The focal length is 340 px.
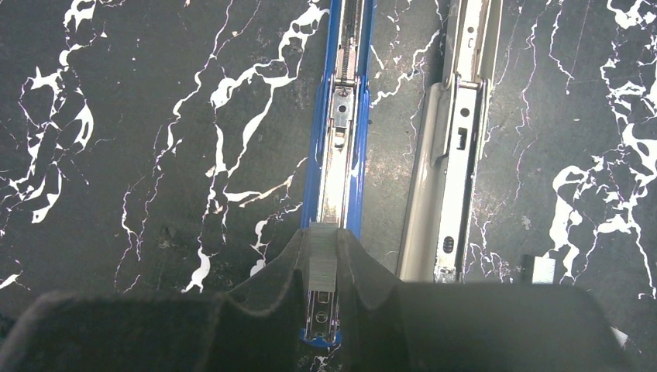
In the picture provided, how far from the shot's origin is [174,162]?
0.204m

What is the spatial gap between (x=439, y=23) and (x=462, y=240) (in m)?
0.134

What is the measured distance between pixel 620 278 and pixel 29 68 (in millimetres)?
383

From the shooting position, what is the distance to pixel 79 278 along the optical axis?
0.201 meters

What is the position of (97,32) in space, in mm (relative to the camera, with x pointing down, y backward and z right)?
(-99, -210, -146)

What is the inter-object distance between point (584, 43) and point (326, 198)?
18.8 cm

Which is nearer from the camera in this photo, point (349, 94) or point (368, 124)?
point (349, 94)

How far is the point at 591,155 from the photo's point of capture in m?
0.202

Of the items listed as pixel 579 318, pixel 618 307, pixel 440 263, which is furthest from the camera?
pixel 618 307

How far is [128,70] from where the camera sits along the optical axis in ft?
0.682

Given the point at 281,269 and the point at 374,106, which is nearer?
the point at 281,269

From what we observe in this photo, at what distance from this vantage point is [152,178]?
20.4cm

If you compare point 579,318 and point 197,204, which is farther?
point 197,204

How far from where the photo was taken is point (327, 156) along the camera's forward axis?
17.7 cm

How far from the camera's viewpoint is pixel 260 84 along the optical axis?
206mm

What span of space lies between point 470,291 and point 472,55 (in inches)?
7.05

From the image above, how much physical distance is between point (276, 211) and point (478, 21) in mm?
157

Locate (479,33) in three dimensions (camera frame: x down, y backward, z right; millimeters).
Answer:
(-86, -183, 83)

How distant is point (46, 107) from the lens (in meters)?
0.207

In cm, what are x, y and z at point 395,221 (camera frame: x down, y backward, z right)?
(1.9, -20.1, 4.0)

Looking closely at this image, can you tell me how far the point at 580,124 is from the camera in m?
0.203

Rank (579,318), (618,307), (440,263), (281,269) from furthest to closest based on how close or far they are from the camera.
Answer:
(618,307) → (440,263) → (281,269) → (579,318)

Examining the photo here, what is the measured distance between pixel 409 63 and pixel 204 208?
0.503 feet
